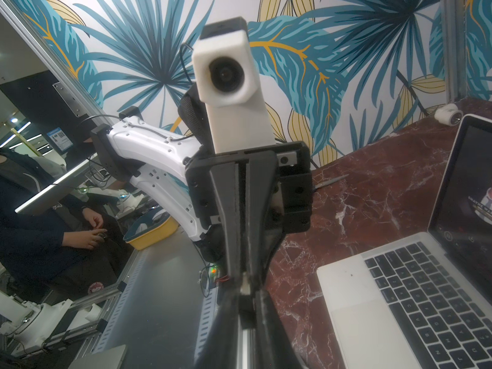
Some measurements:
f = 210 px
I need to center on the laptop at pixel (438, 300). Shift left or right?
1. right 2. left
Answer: 1
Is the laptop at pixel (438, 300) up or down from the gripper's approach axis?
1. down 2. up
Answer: 1
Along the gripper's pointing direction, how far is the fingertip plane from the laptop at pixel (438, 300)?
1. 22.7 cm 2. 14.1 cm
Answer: 2
